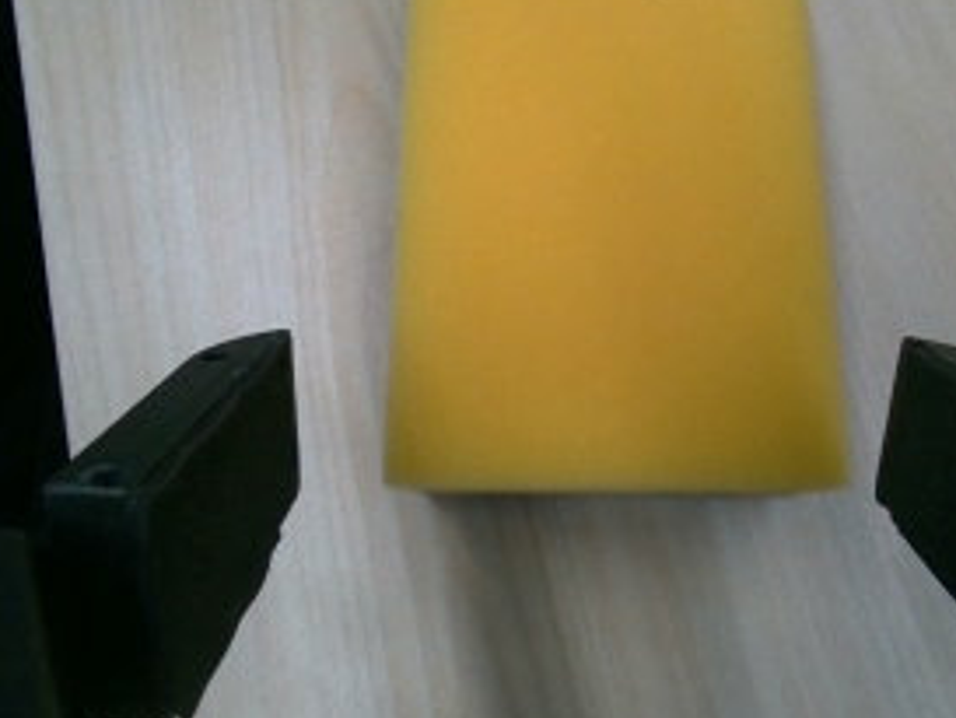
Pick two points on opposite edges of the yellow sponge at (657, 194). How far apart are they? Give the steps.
Physical size ≈ 6.8 cm
Edges: (400, 194), (824, 194)
Size in the image = 824 - 400 = 424 px
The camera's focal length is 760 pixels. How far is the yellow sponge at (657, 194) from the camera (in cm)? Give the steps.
Depth = focal length · physical size / size in the image = 760 · 6.8 / 424 = 12.2 cm
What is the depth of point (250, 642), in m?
0.140
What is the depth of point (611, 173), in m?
0.122
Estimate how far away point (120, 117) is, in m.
0.165
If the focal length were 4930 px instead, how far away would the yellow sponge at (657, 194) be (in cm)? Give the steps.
Depth = focal length · physical size / size in the image = 4930 · 6.8 / 424 = 79.1 cm
